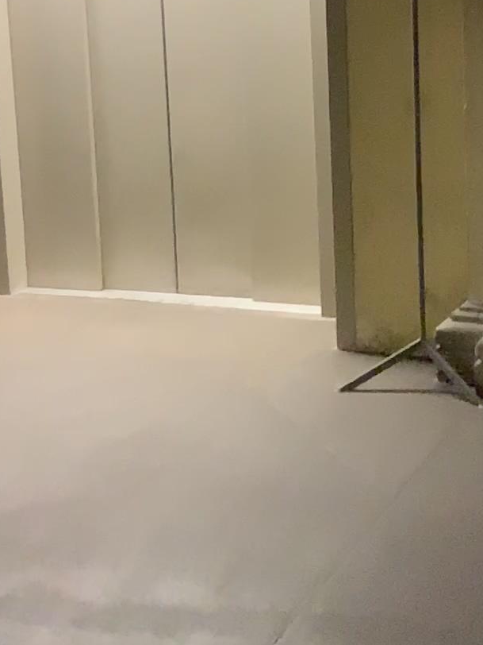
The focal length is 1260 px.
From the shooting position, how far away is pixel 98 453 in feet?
13.1

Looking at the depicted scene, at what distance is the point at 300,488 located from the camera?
3.64m

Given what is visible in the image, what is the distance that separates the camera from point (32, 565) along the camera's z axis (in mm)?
3268

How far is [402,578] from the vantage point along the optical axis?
3.10 meters

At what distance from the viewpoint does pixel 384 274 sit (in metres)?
4.75

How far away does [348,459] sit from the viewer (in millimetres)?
3829

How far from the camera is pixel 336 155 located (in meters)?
4.76
